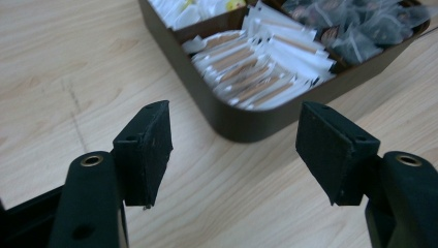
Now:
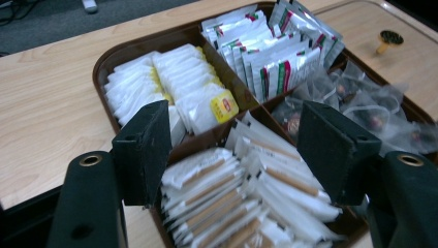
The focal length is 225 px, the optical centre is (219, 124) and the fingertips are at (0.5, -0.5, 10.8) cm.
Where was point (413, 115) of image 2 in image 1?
[404, 3]
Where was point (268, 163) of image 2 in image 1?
[275, 32]
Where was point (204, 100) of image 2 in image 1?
[220, 0]
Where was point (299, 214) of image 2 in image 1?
[300, 64]
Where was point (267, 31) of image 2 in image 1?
out of view
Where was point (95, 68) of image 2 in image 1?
out of view
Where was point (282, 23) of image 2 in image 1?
out of view
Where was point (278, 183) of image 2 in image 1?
[284, 44]
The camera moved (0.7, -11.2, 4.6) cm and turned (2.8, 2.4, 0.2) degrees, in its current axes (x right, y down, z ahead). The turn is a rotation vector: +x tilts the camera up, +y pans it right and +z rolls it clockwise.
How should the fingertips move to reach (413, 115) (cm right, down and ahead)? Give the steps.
In image 1: (404, 3)
Lens distortion: small
With the camera's turn undone = (404, 3) rotated by (-2.8, -2.4, -0.2) degrees = (384, 20)
Disparity in y = 20 - 115 = -95 px
Pixels from centre = 20 - 124 = -104 px
Depth = (focal length * move down - pixels from centre * move ahead) / disparity = (225 * (-11.2) - (-104) * 4.6) / (-95) = (-2520 - (-478.4)) / (-95) = -2041.6 / (-95) = 21.5 cm
Right of the camera ≈ 18.8 cm
Down from the camera ≈ -0.9 cm
Offset = (right, down, depth) - fingertips = (18.8, -0.9, 21.5) - (0.5, -0.5, 10.8) = (18.3, -0.4, 10.7) cm
Would the fingertips close on that exact spot? no
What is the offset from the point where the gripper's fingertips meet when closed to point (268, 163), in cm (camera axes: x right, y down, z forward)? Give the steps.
In image 1: (275, 32)
Lens distortion: small
With the camera's turn undone = (275, 32) rotated by (-2.8, -2.4, -0.2) degrees = (264, 45)
Disparity in y = 45 - 163 = -118 px
Pixels from centre = 45 - 124 = -79 px
Depth = (focal length * move down - pixels from centre * move ahead) / disparity = (225 * (-11.2) - (-79) * 4.6) / (-118) = (-2520 - (-363.4)) / (-118) = -2156.6 / (-118) = 18.3 cm
Right of the camera = (x - centre x) * depth / focal length = (268 - 219) * 18.3 / 225 = 4.0 cm
Down from the camera = (y - centre y) * depth / focal length = (163 - 124) * 18.3 / 225 = 3.2 cm
Offset = (right, down, depth) - fingertips = (4.0, 3.2, 18.3) - (0.5, -0.5, 10.8) = (3.5, 3.7, 7.5) cm
Would the fingertips close on that exact spot? no
